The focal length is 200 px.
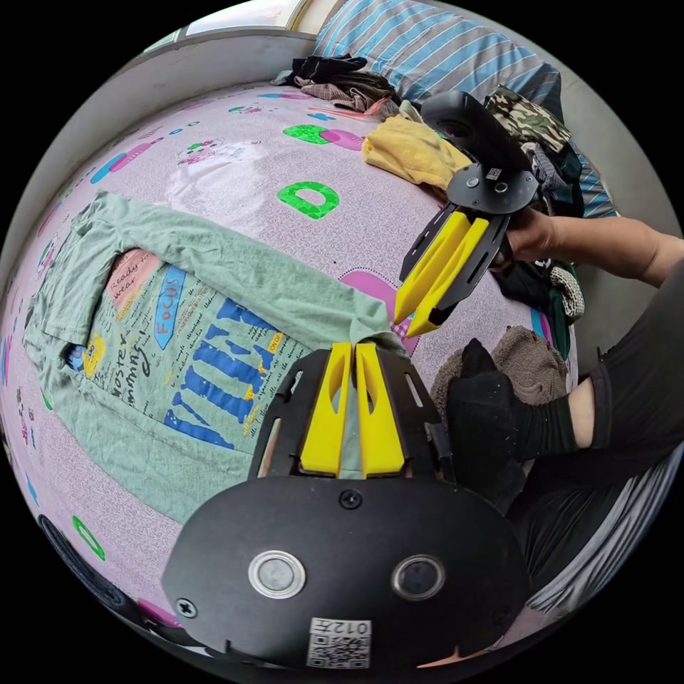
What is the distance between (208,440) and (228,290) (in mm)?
147

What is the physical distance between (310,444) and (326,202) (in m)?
0.323

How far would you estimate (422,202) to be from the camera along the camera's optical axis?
1.112 ft

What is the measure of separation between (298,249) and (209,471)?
0.261 meters

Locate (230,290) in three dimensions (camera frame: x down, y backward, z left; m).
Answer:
(-0.057, -0.176, 0.111)

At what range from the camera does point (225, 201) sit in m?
0.215

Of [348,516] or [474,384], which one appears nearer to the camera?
[348,516]

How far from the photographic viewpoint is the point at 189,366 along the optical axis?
0.162 meters

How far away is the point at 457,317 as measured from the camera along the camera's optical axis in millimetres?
280

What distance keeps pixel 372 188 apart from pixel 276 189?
0.175 m

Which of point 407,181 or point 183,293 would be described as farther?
point 407,181

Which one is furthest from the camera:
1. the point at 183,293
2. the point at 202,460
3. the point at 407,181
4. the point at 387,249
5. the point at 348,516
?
the point at 407,181

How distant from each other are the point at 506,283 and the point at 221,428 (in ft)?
1.764

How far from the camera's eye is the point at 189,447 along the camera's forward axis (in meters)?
0.138

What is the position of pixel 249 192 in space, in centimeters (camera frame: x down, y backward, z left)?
(-23.2, -22.9, 14.0)

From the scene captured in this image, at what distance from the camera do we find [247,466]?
152 millimetres

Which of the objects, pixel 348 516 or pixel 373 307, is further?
pixel 373 307

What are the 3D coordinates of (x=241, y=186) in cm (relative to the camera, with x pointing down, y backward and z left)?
(-25.0, -22.8, 15.8)

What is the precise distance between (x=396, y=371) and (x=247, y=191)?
0.328 meters

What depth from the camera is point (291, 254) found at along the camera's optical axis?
0.223 m

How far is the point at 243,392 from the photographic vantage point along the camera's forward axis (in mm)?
172

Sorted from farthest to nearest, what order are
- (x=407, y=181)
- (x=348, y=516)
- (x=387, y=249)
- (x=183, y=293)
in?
1. (x=407, y=181)
2. (x=387, y=249)
3. (x=183, y=293)
4. (x=348, y=516)

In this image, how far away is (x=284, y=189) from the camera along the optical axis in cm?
24.7
